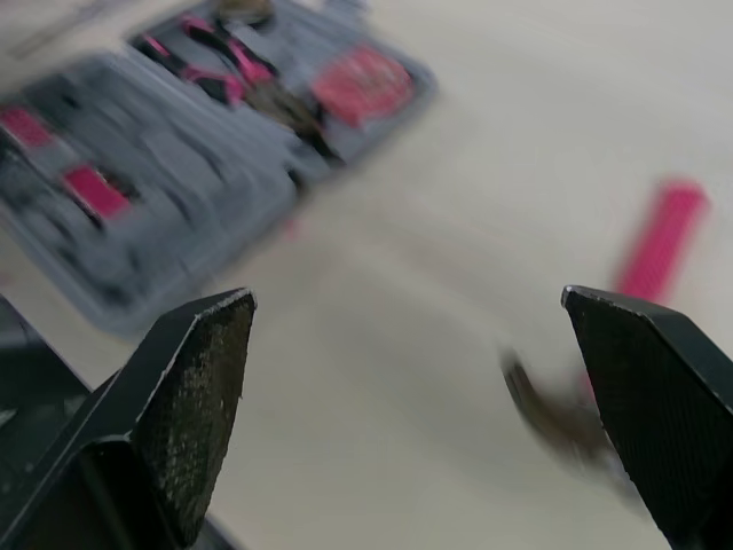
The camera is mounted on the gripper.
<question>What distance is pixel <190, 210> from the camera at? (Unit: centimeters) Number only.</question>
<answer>23.4</answer>
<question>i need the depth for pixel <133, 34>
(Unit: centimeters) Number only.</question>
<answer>34.6</answer>
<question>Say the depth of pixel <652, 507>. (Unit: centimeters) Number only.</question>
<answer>7.2</answer>
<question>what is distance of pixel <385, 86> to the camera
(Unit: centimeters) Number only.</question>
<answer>28.4</answer>
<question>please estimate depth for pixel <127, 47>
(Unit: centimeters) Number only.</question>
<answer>30.8</answer>
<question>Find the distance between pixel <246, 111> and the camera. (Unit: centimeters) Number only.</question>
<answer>27.0</answer>
